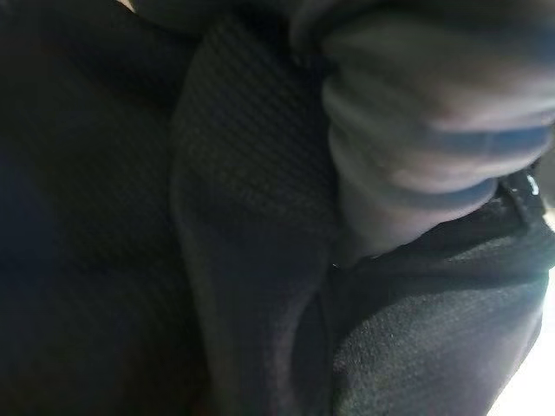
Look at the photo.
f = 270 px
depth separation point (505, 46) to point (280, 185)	3 centimeters
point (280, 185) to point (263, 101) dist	2 centimeters
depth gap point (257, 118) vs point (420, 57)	2 centimeters
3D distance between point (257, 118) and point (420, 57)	3 centimeters
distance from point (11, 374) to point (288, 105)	10 centimeters
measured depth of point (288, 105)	6 centimeters
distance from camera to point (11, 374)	7 centimeters
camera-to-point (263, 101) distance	6 centimeters
